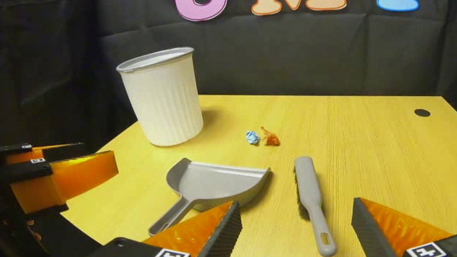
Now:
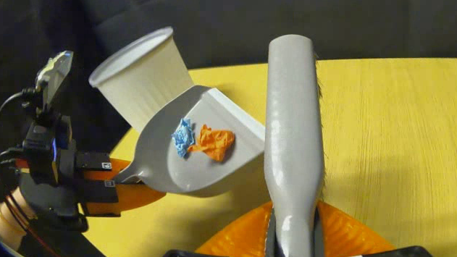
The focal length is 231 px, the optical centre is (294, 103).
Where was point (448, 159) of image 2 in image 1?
[404, 151]
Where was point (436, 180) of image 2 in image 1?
[397, 161]
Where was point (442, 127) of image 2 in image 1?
[398, 136]
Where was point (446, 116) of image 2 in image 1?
[401, 131]
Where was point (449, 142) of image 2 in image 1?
[403, 143]
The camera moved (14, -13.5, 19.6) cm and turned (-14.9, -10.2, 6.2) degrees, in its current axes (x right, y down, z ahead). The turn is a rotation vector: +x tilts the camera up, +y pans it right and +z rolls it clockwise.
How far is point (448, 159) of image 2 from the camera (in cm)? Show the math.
Match in image 1: (404, 151)
Lens distortion: too large to triangulate
Depth ≈ 30.7 cm
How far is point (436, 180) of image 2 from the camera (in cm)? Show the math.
Match in image 1: (397, 161)
Lens distortion: too large to triangulate
Depth ≈ 28.6 cm
